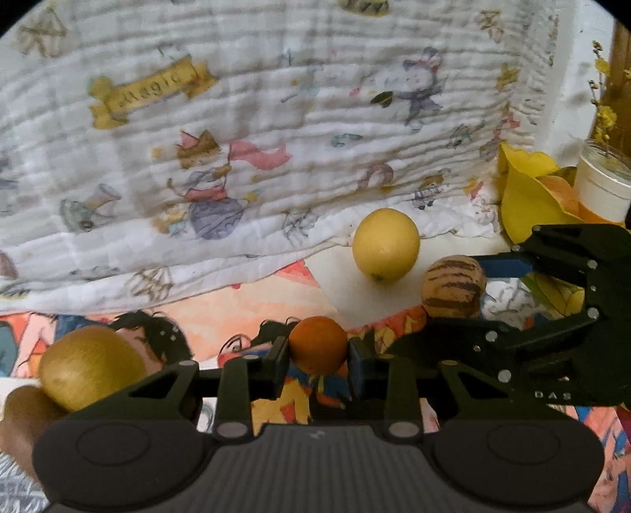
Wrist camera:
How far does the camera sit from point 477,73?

Depth: 0.182 m.

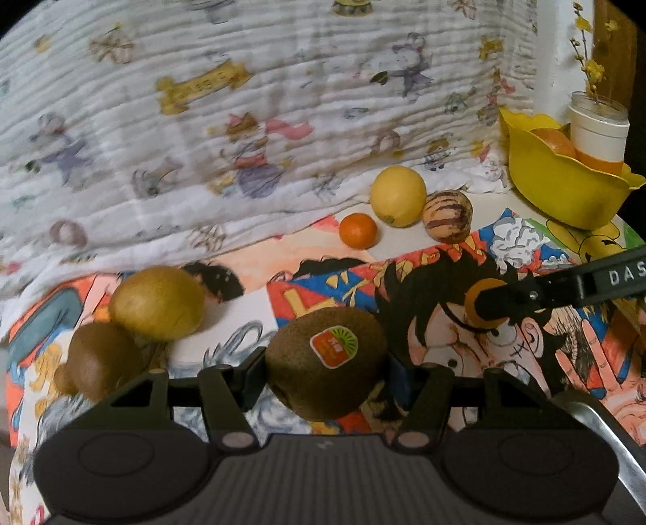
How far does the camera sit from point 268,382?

Depth: 0.132 m.

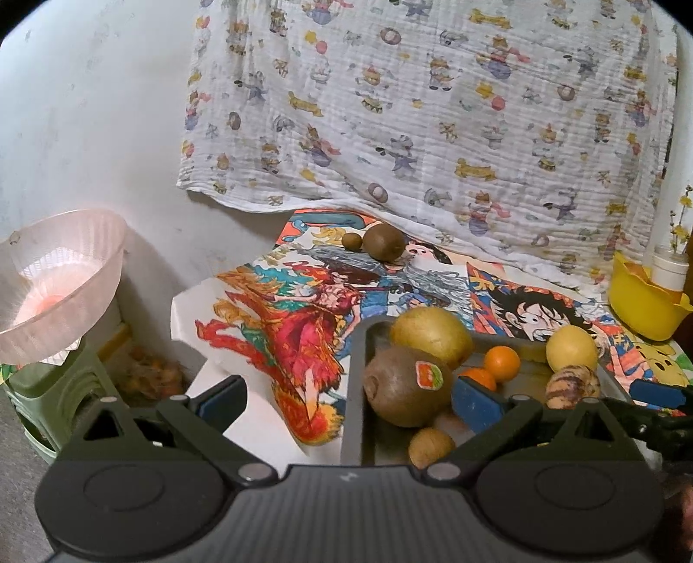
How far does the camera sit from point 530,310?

Depth: 0.402 m.

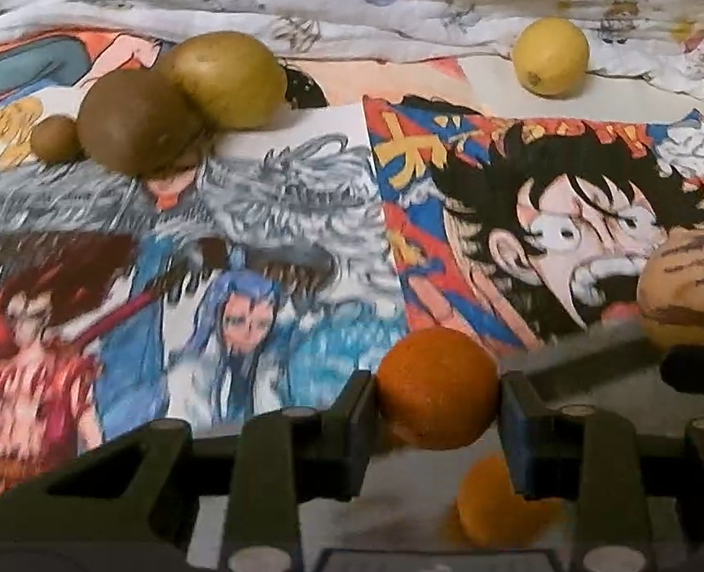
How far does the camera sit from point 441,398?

Depth: 0.143 m.

